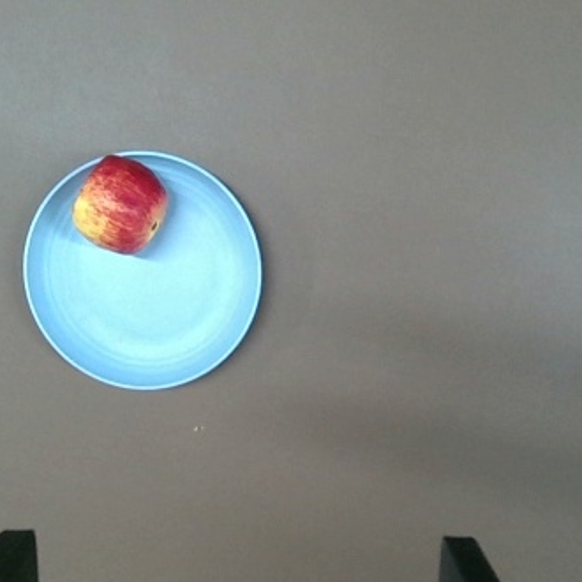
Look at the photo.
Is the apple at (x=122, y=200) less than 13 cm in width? Yep
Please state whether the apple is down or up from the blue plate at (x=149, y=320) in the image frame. Up
